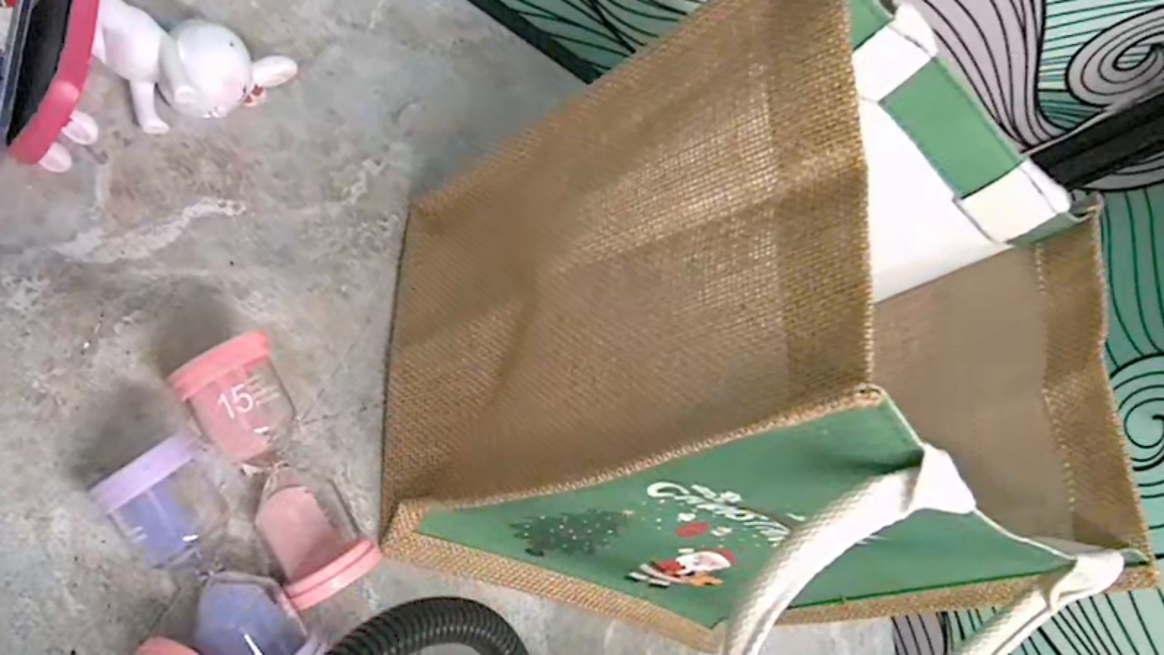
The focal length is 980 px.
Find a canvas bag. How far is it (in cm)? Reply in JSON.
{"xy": [754, 401], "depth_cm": 32.6}
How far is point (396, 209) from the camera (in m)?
0.513
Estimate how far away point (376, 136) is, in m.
0.515
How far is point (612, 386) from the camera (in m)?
0.373
